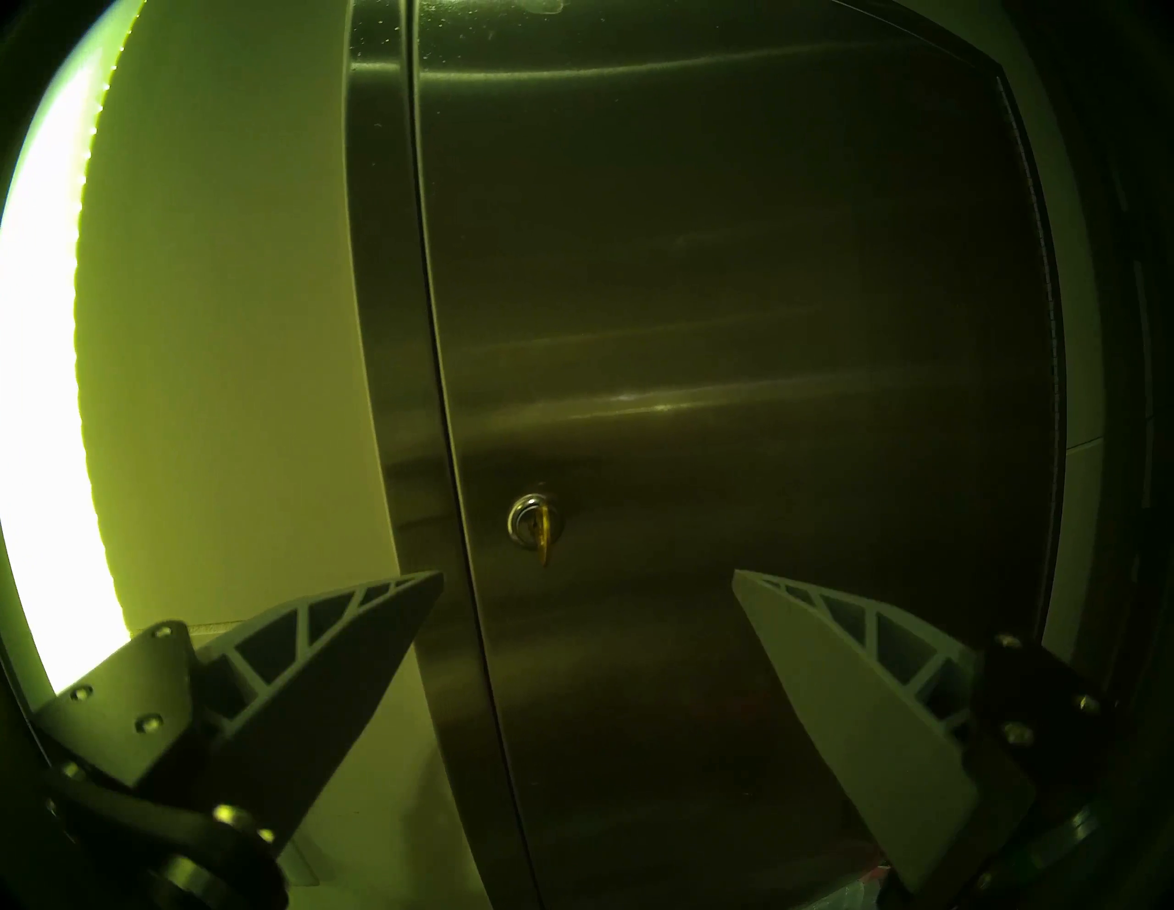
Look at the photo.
- the brass key span across: 2.1 cm.
- estimated depth of the brass key: 17.1 cm.
